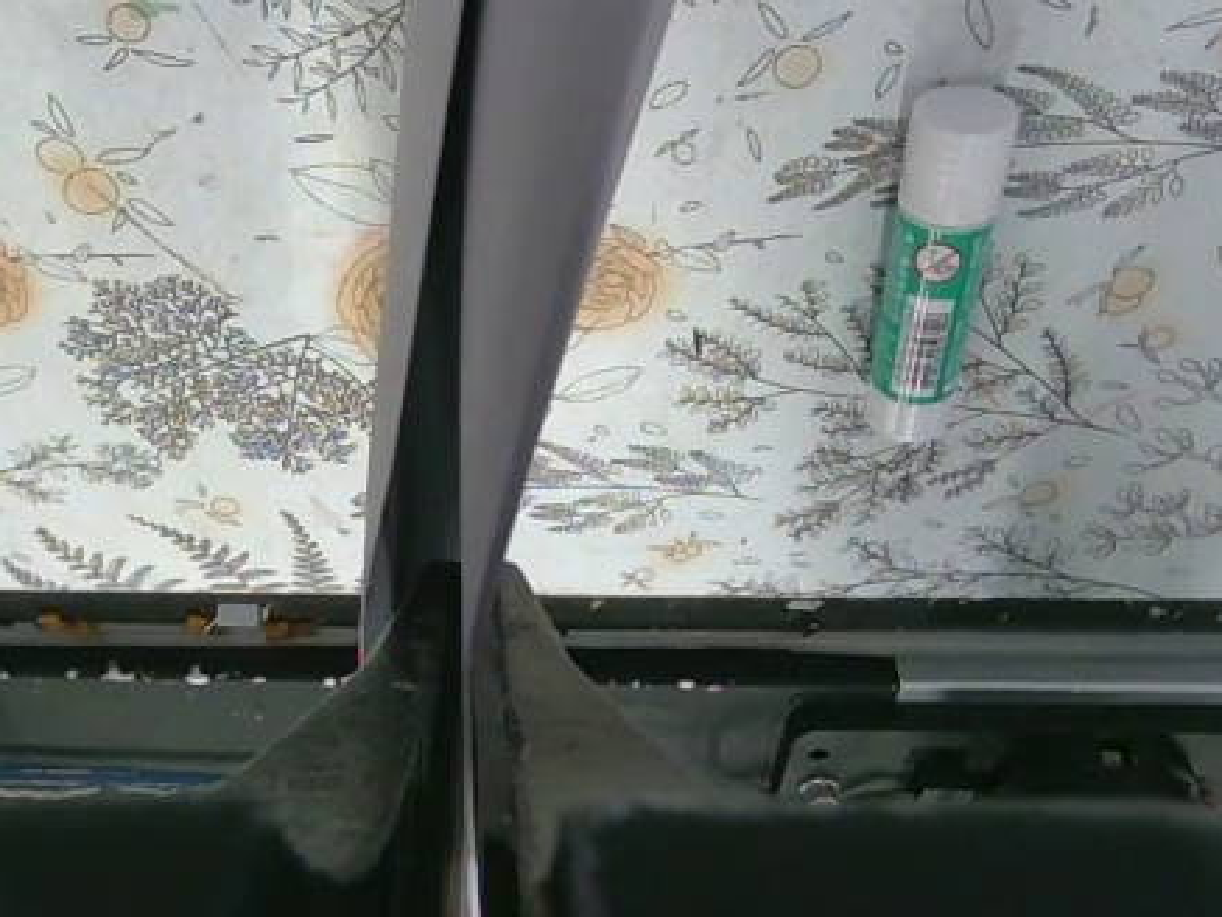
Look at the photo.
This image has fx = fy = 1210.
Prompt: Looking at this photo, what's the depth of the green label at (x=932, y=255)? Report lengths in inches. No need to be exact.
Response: Somewhere near 10 inches.

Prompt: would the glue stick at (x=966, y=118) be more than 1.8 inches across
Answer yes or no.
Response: no

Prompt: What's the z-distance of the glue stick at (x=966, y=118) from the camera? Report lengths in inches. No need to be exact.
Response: I'd say 9 inches.

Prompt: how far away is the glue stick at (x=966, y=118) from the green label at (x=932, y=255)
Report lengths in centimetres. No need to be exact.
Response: About 3 centimetres.

